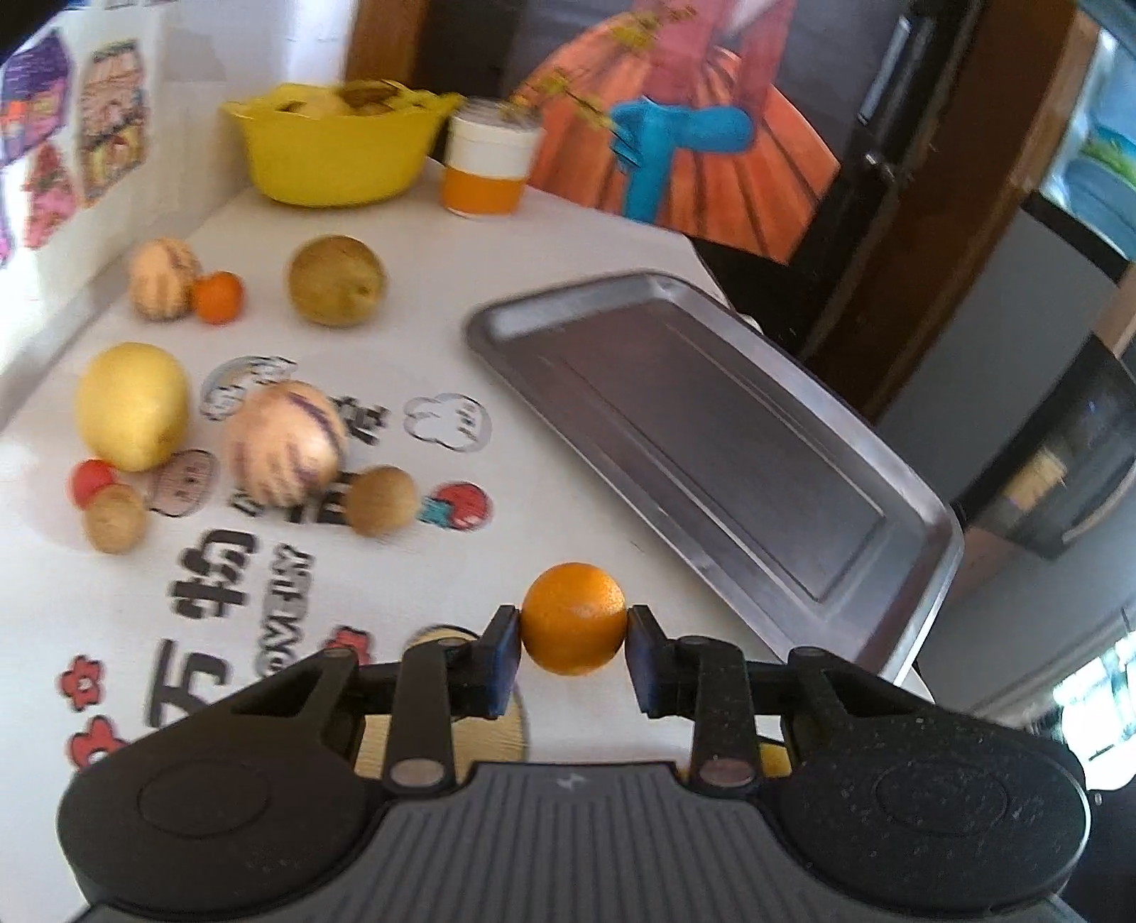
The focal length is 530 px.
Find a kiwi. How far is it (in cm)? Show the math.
Location: (384, 501)
Edges: (367, 470), (393, 532)
Apparent size = √((393 - 367)² + (532 - 470)²) = 67 px
Physical size ≈ 2.5 cm
Distance from the camera = focal length · physical size / apparent size = 530 · 2.5 / 67 = 19.8 cm
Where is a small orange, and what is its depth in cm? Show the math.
Location: (574, 613)
Edges: (574, 563), (574, 674)
Apparent size = 674 - 563 = 111 px
Physical size ≈ 3.1 cm
Distance from the camera = focal length · physical size / apparent size = 530 · 3.1 / 111 = 14.8 cm
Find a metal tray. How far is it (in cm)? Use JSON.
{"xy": [774, 491], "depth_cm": 27.7}
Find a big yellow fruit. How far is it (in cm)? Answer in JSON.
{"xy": [132, 402], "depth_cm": 15.1}
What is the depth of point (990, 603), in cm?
70.6
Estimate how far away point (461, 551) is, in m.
0.206
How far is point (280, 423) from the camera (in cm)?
16.7
